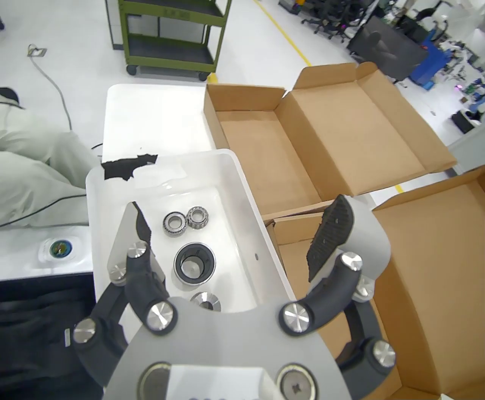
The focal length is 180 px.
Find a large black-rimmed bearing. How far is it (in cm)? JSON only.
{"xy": [194, 264], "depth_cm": 28.8}
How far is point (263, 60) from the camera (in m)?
1.845
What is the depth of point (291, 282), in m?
0.303
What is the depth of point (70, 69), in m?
1.154
